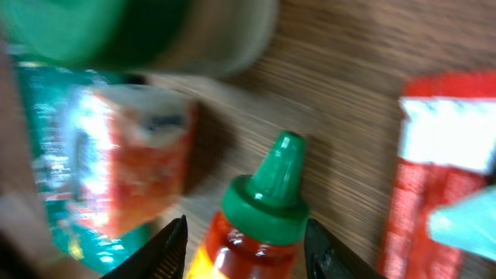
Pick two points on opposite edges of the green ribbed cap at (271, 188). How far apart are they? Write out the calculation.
True size ≈ 3.1 cm
Edge pixels: (228, 188), (298, 188)
Apparent size = 298 - 228 = 70 px
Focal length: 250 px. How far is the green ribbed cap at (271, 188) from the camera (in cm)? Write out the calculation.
Depth = focal length * true size / apparent size = 250 * 3.1 / 70 = 11.1 cm
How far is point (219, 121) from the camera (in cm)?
14.5
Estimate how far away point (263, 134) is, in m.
0.13
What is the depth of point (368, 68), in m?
0.11
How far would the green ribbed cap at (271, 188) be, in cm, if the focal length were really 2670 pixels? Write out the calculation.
Depth = focal length * true size / apparent size = 2670 * 3.1 / 70 = 118.2 cm
